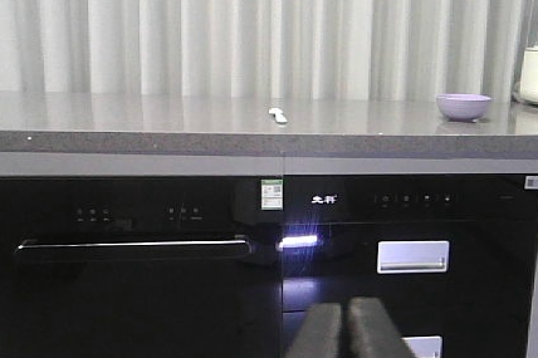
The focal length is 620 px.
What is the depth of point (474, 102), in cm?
145.9
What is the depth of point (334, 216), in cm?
132.7
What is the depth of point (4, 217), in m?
1.21
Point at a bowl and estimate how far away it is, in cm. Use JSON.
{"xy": [459, 106], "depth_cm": 146.7}
